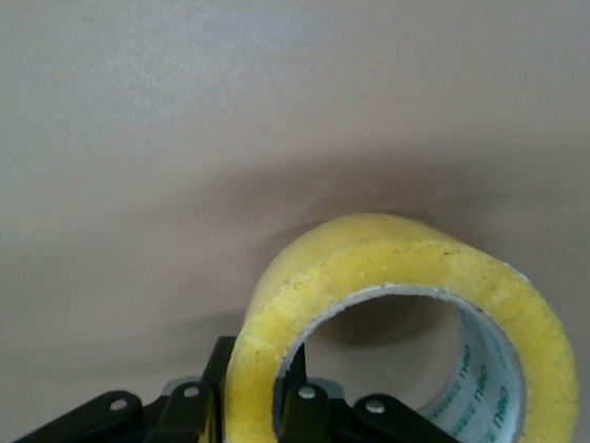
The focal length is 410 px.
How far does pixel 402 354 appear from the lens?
20.4 centimetres

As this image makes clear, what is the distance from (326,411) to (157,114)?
13.9cm

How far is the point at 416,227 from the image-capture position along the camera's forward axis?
0.140 meters

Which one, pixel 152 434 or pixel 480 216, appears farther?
pixel 480 216

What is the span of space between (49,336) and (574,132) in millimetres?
267

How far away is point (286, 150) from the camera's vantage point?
18.0 cm

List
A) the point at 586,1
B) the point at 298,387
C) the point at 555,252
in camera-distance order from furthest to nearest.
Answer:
the point at 555,252
the point at 586,1
the point at 298,387

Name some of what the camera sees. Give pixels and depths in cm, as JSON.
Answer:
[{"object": "pale-yellow tape roll", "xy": [411, 320], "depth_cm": 19.9}]

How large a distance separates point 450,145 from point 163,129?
0.127 metres

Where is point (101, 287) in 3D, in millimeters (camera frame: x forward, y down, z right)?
(198, 33, -95)

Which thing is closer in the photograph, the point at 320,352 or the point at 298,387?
the point at 298,387

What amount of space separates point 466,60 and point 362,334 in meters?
0.134

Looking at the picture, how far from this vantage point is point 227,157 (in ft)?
0.595

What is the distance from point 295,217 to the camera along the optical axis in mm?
187

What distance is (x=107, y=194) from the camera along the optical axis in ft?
0.612

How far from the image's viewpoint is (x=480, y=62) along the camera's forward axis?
168 mm

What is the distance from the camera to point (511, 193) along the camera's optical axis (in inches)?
7.10

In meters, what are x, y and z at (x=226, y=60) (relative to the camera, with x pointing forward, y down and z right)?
(0.171, -0.069, -0.030)
